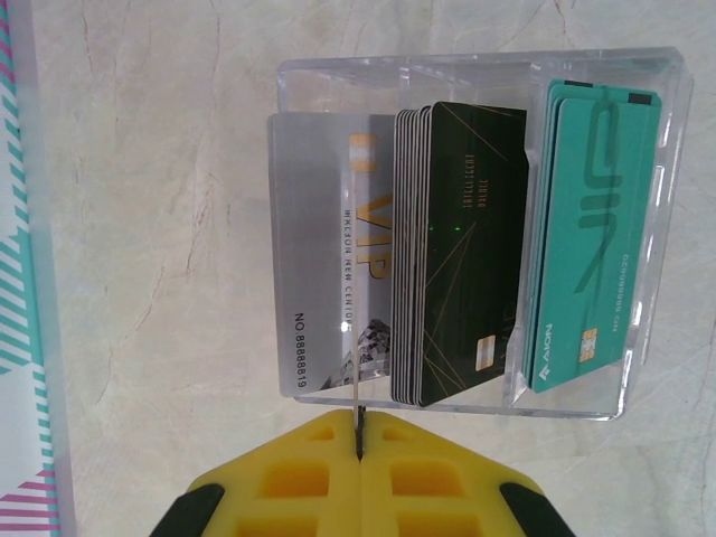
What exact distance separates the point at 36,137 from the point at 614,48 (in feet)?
0.911

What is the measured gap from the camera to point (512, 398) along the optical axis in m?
0.132

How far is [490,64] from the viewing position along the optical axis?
14.3 centimetres

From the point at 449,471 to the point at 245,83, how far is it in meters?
0.176

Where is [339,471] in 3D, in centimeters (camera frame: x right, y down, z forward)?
(-0.2, 3.0, 6.6)

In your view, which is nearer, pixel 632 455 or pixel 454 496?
pixel 454 496

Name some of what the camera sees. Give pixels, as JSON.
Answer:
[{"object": "thin card", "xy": [356, 403]}]

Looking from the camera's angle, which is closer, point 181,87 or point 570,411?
point 570,411

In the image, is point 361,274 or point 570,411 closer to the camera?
point 361,274

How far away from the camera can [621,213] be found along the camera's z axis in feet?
0.444

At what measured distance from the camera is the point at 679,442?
16.9 centimetres

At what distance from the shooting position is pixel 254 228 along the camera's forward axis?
0.672ft

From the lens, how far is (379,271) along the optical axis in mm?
139

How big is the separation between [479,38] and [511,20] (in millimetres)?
12

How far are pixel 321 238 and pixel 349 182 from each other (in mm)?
18

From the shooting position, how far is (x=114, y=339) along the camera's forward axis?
249 mm

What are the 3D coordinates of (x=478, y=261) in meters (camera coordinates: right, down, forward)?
(0.036, -0.003, 0.127)

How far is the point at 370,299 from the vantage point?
0.141 m
